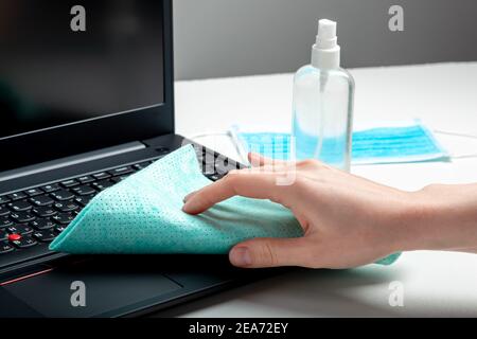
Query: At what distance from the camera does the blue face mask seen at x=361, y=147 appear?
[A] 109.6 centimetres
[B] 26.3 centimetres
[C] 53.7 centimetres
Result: [A] 109.6 centimetres
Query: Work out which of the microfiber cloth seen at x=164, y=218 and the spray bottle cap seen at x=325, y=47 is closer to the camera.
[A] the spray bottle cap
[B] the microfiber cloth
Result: [B] the microfiber cloth
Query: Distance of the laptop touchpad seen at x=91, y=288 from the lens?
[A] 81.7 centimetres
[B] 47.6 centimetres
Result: [A] 81.7 centimetres
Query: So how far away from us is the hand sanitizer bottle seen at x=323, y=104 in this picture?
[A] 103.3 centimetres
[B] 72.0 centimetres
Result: [A] 103.3 centimetres
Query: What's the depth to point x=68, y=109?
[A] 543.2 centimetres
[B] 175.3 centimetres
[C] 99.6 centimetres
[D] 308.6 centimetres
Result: [C] 99.6 centimetres
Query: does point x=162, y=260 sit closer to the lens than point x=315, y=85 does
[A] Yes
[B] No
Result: [A] Yes
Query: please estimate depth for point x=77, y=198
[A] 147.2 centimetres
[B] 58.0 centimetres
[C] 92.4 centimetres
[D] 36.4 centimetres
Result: [C] 92.4 centimetres
